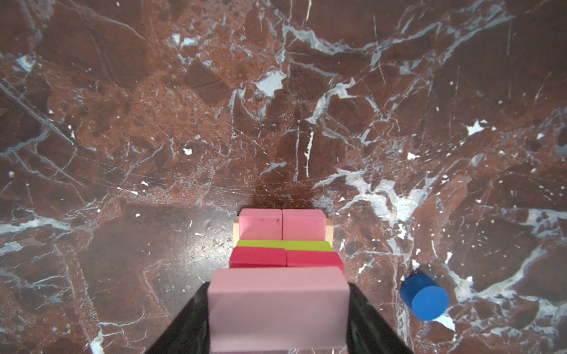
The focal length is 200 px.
Which is closest to the camera between the lime-green bar at (283,245) and the blue disc at (424,297)? Answer in a sentence.
=> That's the lime-green bar.
Which is closest to the camera between the spot at (364,327) and the spot at (303,39)? Answer in a sentence.
=> That's the spot at (364,327).
Which is closest to the camera between the spot at (279,250) and the spot at (135,57)? Answer in a sentence.
=> That's the spot at (279,250).
Which is closest to the camera between the spot at (169,98) and the spot at (77,308)? Answer in a sentence.
=> That's the spot at (169,98).
